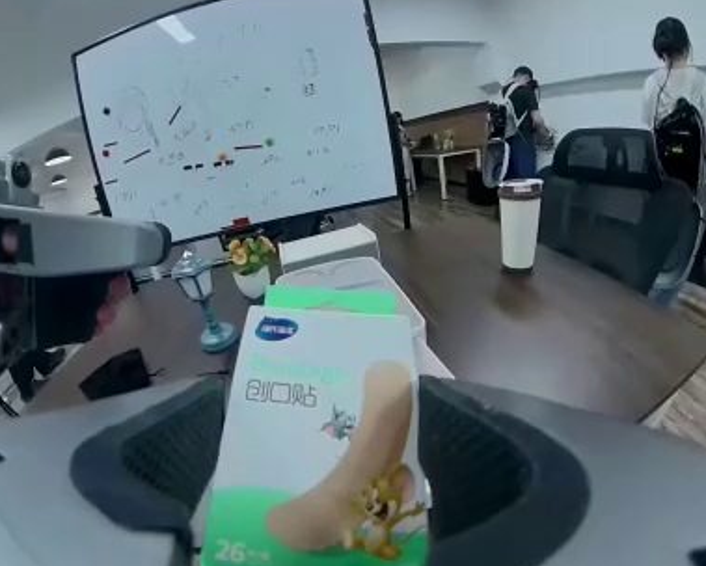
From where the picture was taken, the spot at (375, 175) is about 101 cm away.
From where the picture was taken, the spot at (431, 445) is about 9 cm away.
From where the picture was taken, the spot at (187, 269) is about 42 cm away.
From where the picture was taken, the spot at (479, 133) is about 361 cm away.
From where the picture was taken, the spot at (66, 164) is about 251 cm away.
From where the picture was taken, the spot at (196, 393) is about 8 cm away.
